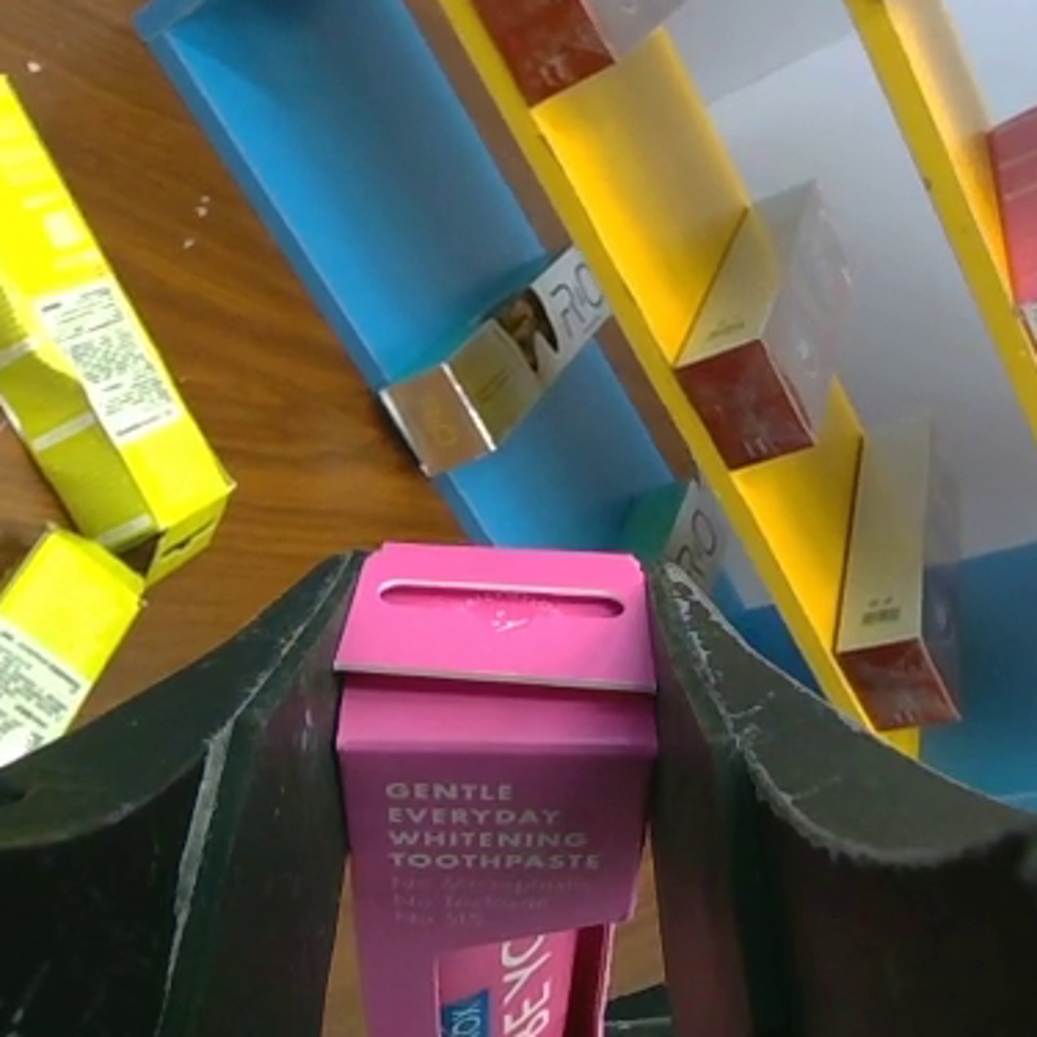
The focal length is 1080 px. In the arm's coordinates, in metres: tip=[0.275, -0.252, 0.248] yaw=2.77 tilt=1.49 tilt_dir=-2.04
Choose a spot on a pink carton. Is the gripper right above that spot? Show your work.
Pink carton: at (500, 674)
Where the gripper would land: (504, 591)
Gap right in the image ~ -0.011 m
Gap up in the image ~ -0.017 m
Image right, in the arm's axes = (cos(yaw), sin(yaw)) = (cos(2.77), sin(2.77)) = (-0.932, 0.363)
Image up, in the arm's axes = (-sin(yaw), cos(yaw)) = (-0.363, -0.932)
Move = gap right * image right + gap up * image up = -0.011 * (-0.932, 0.363) + (-0.017) * (-0.363, -0.932) = (0.016, 0.012) m
Target = tip + move = (0.275, -0.252) + (0.016, 0.012) = (0.291, -0.240) m
Length of the move = sqrt(0.016**2 + 0.012**2) = 0.02000 m
Lined up (within 0.02 m)? 0.02000 >= 0.02, so no
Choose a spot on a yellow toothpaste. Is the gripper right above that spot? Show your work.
Yellow toothpaste: at (23, 668)
Where the gripper would land: (504, 591)
Gap right in the image ~ 0.037 m (as if seen from straight overhead; perspective puts the point's pixel left of the landing spot)
Gap up in the image ~ 0.046 m (as if seen from straight overhead; perspective puts the point's pixel below the landing spot)
Image right, in the arm's axes = (cos(yaw), sin(yaw)) = (cos(2.77), sin(2.77)) = (-0.932, 0.363)
Image up, in the arm's axes = (-sin(yaw), cos(yaw)) = (-0.363, -0.932)
Move = gap right * image right + gap up * image up = 0.037 * (-0.932, 0.363) + 0.046 * (-0.363, -0.932) = (-0.051, -0.029) m
Target = tip + move = (0.275, -0.252) + (-0.051, -0.029) = (0.224, -0.281) m
Length of the move = sqrt((-0.051)**2 + (-0.029)**2) = 0.059 m
Lined up (within 0.02 m)? 0.059 >= 0.02, so no
